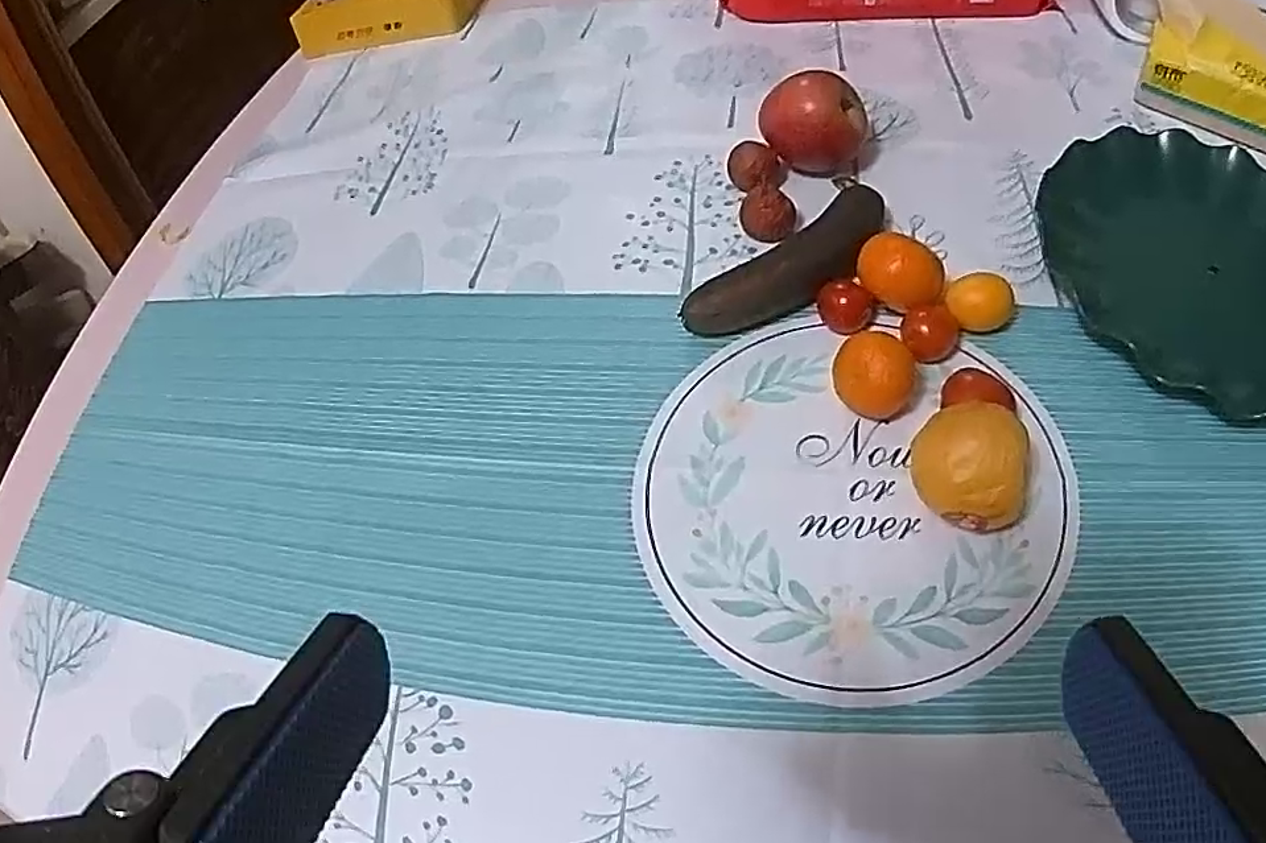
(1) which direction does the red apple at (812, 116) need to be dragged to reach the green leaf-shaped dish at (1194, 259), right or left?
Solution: Right.
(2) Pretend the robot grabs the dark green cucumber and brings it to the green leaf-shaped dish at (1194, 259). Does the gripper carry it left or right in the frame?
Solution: Right.
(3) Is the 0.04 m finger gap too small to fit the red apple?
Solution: Yes.
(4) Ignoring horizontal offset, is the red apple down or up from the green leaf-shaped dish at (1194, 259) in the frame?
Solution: Up.
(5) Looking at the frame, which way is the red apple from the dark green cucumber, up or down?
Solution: Up.
